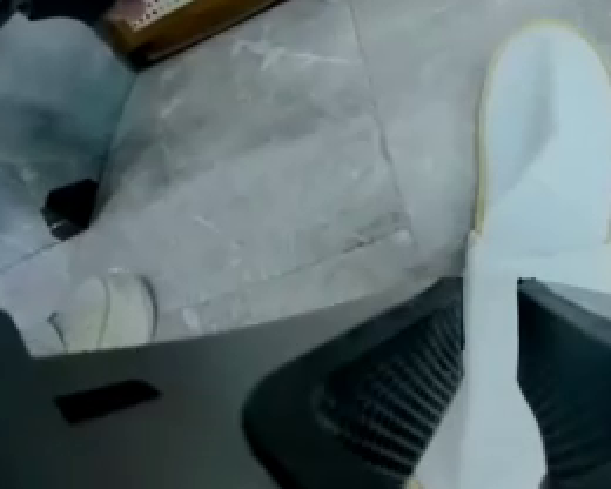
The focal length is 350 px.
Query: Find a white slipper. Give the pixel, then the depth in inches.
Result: (548, 139), 7.0 in
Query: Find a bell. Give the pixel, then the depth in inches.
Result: I don't see any bell in this image.
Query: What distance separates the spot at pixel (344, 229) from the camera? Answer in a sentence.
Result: It's 11.0 in away.
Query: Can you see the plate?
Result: No
